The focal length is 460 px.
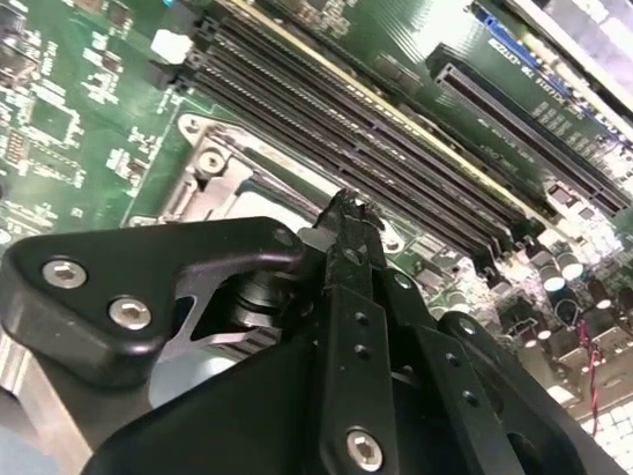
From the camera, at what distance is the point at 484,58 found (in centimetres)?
14.7

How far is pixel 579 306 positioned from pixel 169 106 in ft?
0.615

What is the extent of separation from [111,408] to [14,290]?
0.022 metres

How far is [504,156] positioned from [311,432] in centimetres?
13.7

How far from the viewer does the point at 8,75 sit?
0.492 feet

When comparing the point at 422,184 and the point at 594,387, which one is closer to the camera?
the point at 422,184

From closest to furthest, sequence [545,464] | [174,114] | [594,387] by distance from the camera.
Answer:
[545,464], [174,114], [594,387]

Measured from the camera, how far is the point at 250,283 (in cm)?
10.6

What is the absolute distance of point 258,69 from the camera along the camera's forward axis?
0.500ft

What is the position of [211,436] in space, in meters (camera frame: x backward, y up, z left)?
(-0.061, -0.027, 0.014)

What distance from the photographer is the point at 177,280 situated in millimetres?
82

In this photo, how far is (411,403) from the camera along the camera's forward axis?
0.276 ft

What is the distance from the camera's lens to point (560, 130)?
6.30 inches

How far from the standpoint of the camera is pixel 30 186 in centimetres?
19.1

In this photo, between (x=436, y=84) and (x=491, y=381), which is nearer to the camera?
(x=491, y=381)

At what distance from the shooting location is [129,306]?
7.1 cm

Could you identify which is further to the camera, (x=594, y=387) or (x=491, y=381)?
(x=594, y=387)

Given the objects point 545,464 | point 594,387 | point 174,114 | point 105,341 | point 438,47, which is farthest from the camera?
point 594,387

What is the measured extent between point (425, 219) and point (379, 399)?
0.121 m

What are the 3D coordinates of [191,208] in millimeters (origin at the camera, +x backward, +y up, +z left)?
(-184, 12, 50)

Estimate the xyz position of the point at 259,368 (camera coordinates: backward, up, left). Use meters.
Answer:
(-0.076, -0.022, 0.010)

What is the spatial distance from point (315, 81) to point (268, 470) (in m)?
0.124
